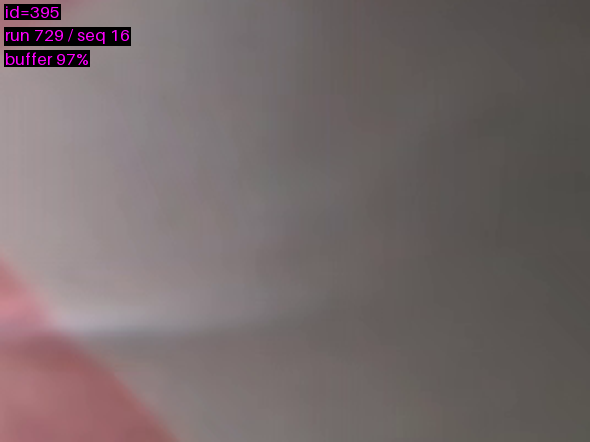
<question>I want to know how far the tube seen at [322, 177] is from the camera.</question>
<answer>approximately 0.100 m</answer>
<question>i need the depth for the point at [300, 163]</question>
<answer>approximately 0.100 m</answer>
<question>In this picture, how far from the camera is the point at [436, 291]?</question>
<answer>approximately 0.097 m</answer>
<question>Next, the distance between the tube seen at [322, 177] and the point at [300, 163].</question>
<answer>approximately 0.003 m</answer>
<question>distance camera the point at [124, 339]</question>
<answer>approximately 0.089 m</answer>
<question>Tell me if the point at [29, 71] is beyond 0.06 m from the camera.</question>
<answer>yep</answer>
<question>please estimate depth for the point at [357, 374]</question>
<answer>approximately 0.095 m</answer>
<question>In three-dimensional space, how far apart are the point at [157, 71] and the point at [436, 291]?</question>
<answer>approximately 0.041 m</answer>
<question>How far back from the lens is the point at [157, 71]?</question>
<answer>approximately 0.101 m</answer>
